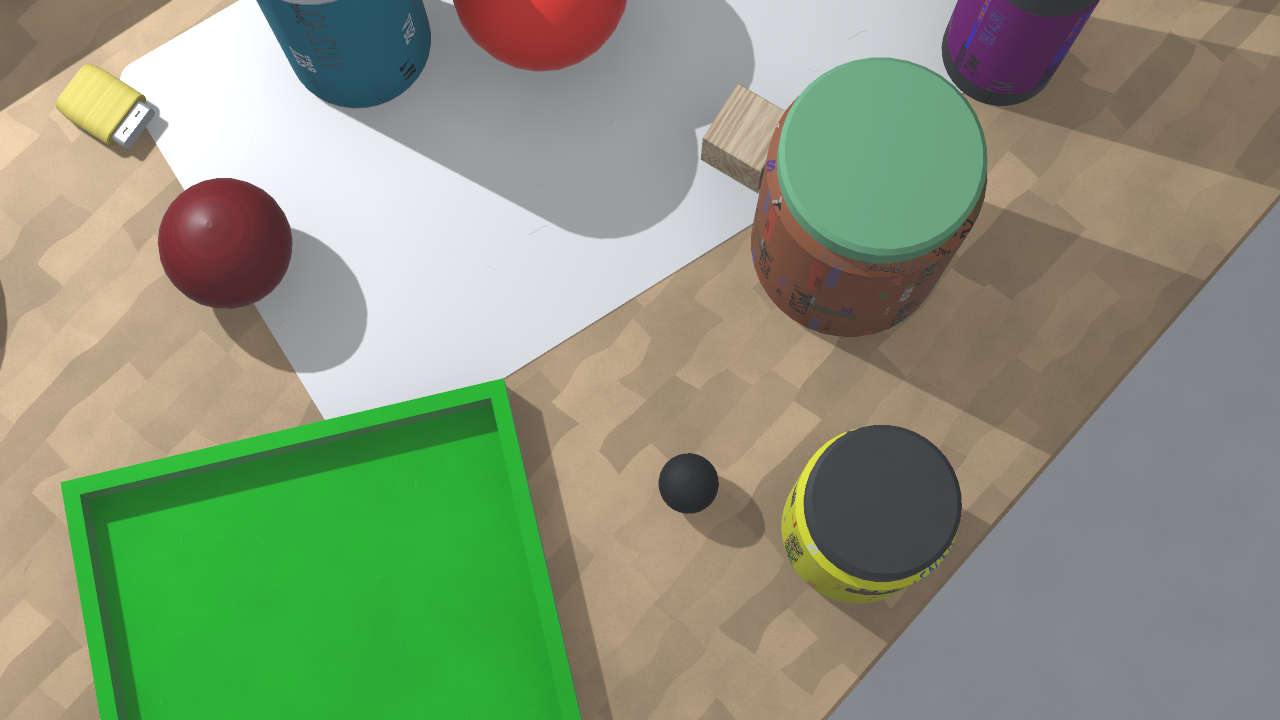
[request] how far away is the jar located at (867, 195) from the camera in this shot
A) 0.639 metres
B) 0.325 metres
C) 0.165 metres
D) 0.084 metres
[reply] A) 0.639 metres
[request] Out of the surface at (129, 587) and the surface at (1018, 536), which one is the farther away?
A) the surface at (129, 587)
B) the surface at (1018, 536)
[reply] B) the surface at (1018, 536)
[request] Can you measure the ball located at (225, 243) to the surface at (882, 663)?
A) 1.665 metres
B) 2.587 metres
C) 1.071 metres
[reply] C) 1.071 metres
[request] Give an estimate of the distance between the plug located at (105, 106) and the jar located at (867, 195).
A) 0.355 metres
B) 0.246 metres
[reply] A) 0.355 metres
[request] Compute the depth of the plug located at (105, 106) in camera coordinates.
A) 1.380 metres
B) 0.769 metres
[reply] B) 0.769 metres
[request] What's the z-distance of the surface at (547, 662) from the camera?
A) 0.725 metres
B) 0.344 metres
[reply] A) 0.725 metres
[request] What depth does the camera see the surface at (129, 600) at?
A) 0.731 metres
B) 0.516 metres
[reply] A) 0.731 metres
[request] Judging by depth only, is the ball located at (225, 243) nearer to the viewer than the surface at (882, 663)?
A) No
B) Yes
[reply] B) Yes
